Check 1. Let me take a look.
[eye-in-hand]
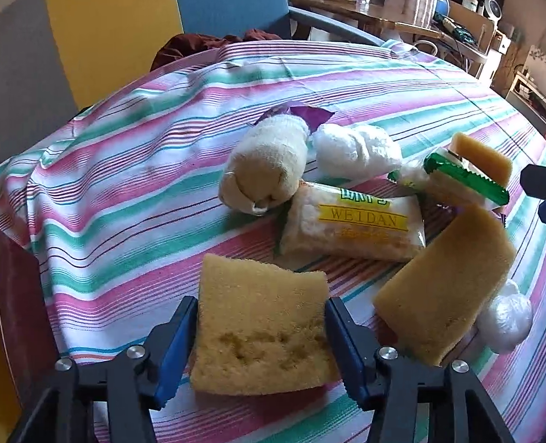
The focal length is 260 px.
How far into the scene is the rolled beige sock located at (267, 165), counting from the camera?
The camera sees the rolled beige sock located at (267, 165) at a depth of 14.8 cm.
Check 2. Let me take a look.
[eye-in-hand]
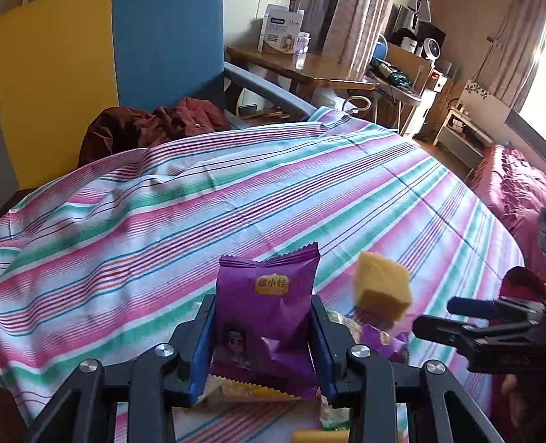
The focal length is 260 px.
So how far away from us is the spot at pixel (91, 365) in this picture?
The spot at pixel (91, 365) appears at a camera distance of 5.6 cm.
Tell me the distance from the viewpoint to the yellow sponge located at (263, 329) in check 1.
The yellow sponge located at (263, 329) in check 1 appears at a camera distance of 10.6 cm.
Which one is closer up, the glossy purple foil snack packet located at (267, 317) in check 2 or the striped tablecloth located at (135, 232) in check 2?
Checking the glossy purple foil snack packet located at (267, 317) in check 2 against the striped tablecloth located at (135, 232) in check 2, the one with less depth is the glossy purple foil snack packet.
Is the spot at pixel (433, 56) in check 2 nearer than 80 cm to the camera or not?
no
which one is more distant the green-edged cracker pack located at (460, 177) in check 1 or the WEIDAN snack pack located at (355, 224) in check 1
Of the green-edged cracker pack located at (460, 177) in check 1 and the WEIDAN snack pack located at (355, 224) in check 1, the camera is farther from the WEIDAN snack pack.
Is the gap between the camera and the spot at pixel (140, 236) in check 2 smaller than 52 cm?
yes
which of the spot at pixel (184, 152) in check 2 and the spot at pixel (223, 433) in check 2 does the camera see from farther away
Ranking the spot at pixel (184, 152) in check 2 and the spot at pixel (223, 433) in check 2 by depth, the farther comes out as the spot at pixel (184, 152) in check 2.
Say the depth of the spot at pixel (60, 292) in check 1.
From where the picture was taken, the spot at pixel (60, 292) in check 1 is about 12.4 cm away.
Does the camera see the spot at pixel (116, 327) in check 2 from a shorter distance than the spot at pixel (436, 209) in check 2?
yes
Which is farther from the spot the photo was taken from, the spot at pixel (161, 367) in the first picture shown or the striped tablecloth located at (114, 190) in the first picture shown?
Of the pair the spot at pixel (161, 367) in the first picture shown and the striped tablecloth located at (114, 190) in the first picture shown, the one farther out is the striped tablecloth located at (114, 190) in the first picture shown.
